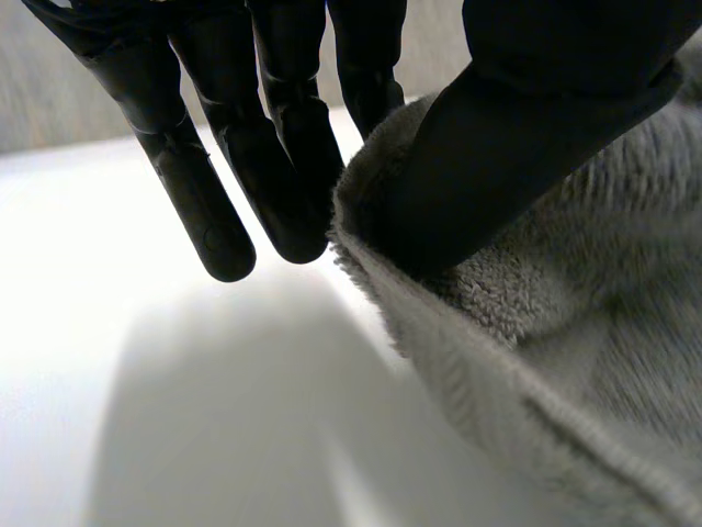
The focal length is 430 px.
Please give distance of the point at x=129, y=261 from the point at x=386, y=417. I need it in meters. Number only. 0.227
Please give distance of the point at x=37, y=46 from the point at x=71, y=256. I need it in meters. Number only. 0.393
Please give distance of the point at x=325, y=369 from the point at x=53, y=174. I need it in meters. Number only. 0.443
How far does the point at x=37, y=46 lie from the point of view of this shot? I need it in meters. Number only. 0.542
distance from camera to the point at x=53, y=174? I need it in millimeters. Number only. 491
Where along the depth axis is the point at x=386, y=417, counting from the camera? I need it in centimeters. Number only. 22.0
